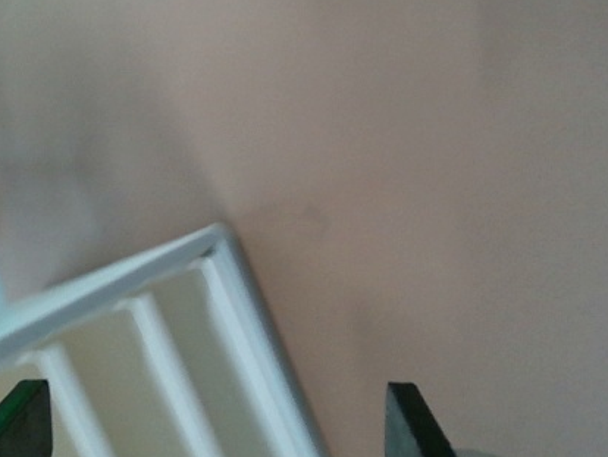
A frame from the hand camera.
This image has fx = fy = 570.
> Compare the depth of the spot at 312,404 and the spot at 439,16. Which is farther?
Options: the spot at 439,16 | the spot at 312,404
the spot at 312,404
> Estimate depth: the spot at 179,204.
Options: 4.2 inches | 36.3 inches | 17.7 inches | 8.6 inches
17.7 inches
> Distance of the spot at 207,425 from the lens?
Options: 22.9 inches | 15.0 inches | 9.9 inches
15.0 inches
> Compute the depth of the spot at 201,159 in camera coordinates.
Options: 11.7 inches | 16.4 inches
16.4 inches
